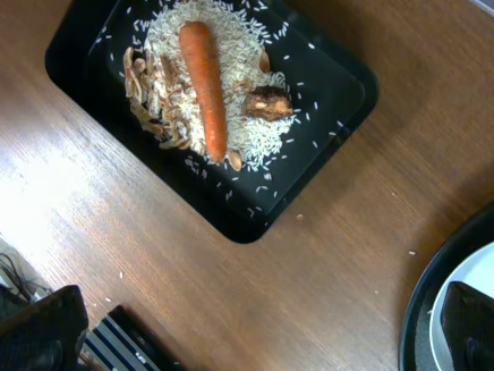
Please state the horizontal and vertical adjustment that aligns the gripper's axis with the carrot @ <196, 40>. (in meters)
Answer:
0.062 m left, 0.036 m up
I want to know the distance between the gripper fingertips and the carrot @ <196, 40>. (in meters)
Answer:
about 0.275 m
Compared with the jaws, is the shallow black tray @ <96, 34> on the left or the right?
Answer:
left
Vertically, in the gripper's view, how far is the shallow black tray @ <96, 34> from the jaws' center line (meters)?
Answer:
0.035 m up
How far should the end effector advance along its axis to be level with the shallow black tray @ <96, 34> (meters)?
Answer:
about 0.325 m
